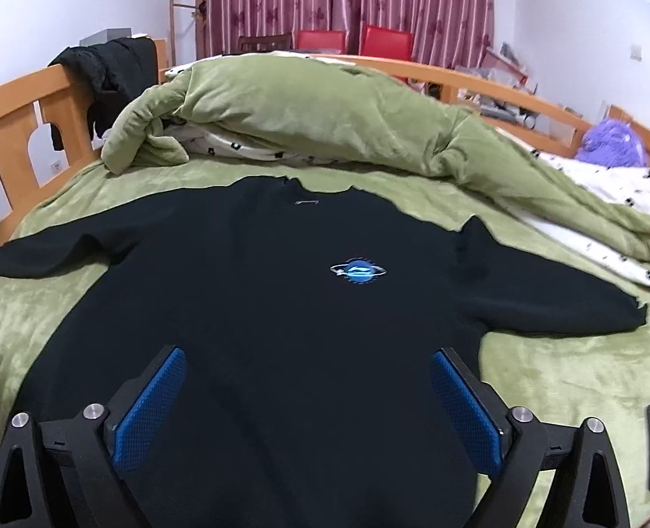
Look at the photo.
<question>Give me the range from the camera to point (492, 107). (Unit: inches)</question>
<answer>62.2 in</answer>
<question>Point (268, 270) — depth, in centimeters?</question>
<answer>40.0 cm</answer>
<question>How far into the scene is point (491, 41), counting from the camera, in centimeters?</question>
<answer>161.2 cm</answer>
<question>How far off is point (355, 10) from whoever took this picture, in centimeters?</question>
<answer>161.0 cm</answer>
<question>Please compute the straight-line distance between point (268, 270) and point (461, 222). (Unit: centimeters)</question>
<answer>37.0 cm</answer>
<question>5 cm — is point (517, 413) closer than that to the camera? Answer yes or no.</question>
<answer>no</answer>
